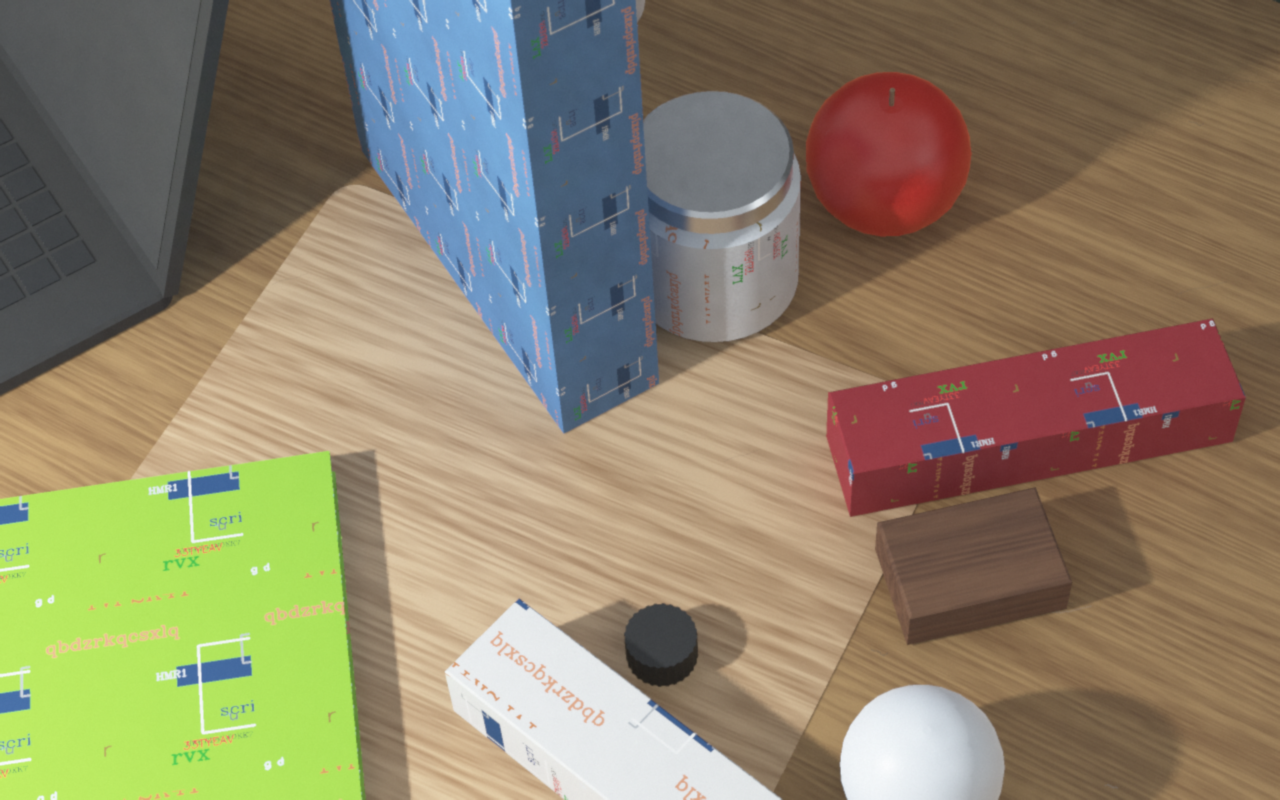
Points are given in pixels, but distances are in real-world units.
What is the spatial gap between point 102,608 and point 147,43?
0.26 metres

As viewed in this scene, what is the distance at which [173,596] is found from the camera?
1.07 meters

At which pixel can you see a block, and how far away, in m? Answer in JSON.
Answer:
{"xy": [972, 565], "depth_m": 1.056}

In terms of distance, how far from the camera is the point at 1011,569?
41.50 inches

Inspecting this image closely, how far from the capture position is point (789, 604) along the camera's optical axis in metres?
1.08

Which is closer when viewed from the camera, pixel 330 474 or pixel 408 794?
pixel 408 794

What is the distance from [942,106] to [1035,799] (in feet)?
1.09

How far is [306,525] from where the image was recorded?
3.577 ft

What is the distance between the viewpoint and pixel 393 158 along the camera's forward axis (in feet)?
3.87

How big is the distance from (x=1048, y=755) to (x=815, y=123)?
32.5cm

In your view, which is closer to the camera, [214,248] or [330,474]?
[330,474]

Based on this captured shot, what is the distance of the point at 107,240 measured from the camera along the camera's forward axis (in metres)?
1.20

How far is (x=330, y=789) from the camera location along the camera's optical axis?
101.8cm

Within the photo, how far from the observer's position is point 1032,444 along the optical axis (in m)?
1.08

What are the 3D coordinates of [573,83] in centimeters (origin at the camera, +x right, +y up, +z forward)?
(-2.6, 12.3, 94.7)

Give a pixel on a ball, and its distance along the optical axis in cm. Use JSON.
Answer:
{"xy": [922, 749], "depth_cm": 96.6}

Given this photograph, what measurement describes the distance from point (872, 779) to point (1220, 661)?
183 millimetres

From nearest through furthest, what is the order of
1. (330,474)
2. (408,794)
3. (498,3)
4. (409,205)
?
(498,3), (408,794), (330,474), (409,205)

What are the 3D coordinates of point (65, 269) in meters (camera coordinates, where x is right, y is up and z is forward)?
(-0.280, 0.064, 1.185)
